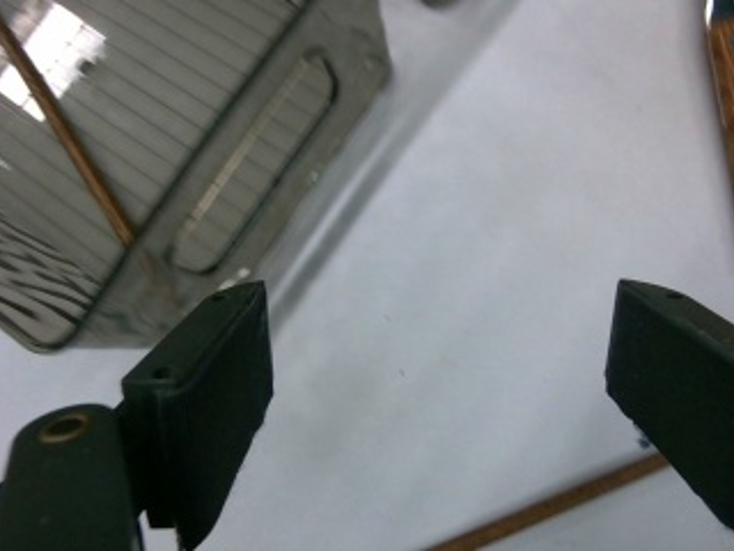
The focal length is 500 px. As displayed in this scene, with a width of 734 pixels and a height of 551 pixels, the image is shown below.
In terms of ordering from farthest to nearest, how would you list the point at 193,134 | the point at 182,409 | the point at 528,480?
the point at 193,134 → the point at 528,480 → the point at 182,409

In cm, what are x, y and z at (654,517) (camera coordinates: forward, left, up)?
(17.0, -10.3, -8.7)

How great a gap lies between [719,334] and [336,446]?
0.151 m

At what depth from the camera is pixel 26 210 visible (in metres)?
0.234

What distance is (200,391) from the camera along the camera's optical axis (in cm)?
7.0

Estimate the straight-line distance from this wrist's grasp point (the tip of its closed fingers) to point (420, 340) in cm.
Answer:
8.5

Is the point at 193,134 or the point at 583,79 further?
the point at 193,134

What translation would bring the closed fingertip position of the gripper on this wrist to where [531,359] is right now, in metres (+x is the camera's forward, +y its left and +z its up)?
(0.075, -0.046, -0.025)

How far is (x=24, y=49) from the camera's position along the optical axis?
9.91 inches

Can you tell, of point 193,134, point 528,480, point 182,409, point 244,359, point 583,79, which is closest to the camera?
point 182,409

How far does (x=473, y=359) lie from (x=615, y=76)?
0.427 ft

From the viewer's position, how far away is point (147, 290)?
0.154 meters

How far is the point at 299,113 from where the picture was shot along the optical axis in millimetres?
169

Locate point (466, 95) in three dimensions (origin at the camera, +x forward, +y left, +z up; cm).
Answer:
(20.9, -4.2, 7.6)

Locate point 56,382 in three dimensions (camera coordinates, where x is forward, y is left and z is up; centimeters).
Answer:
(22.2, 13.3, -4.6)

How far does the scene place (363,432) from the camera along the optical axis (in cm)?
19.4

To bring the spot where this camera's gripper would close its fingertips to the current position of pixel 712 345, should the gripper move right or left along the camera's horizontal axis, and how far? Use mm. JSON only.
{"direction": "right", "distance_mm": 34}

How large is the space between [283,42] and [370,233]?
8.5 centimetres

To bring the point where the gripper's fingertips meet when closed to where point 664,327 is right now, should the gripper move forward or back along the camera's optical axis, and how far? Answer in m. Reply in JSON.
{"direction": "back", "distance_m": 0.033}

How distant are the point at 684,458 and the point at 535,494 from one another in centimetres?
11.5

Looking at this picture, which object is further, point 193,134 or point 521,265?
point 193,134

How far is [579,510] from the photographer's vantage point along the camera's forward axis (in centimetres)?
17.5

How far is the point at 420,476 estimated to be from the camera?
18.8cm

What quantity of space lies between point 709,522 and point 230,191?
0.673ft

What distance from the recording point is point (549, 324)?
0.617ft

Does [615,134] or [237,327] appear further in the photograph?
[615,134]

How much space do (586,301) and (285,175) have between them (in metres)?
0.123
